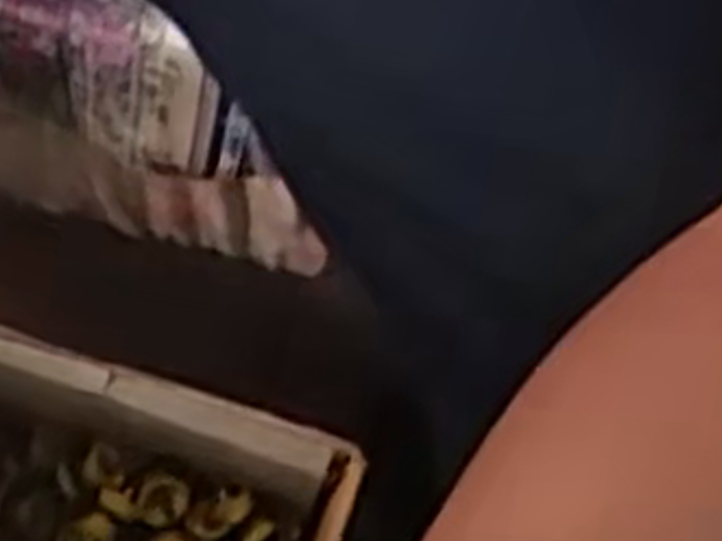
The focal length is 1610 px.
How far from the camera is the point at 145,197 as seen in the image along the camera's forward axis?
818 millimetres

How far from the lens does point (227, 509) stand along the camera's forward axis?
2.449 feet

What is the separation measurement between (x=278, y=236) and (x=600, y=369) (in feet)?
1.58

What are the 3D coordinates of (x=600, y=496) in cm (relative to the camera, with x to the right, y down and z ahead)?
(4.9, 4.7, 33.7)

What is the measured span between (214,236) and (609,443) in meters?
0.54

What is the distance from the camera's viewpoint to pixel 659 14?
43.4 cm

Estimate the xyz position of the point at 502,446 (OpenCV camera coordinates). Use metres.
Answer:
(0.032, 0.040, 0.371)

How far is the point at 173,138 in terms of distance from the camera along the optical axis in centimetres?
68.3

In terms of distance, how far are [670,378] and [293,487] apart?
1.319 ft

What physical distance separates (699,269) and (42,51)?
1.170 feet

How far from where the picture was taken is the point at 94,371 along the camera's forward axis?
26.97 inches

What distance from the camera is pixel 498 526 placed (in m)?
0.35

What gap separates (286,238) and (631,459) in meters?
0.50

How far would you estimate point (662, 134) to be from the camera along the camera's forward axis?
1.409 ft

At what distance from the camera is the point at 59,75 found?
0.66 metres

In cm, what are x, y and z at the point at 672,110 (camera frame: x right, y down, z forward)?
(8.0, -4.1, 42.9)

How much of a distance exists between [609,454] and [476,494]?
3.7 centimetres

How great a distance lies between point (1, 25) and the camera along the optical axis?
2.088 feet

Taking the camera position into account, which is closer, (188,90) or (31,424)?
(188,90)
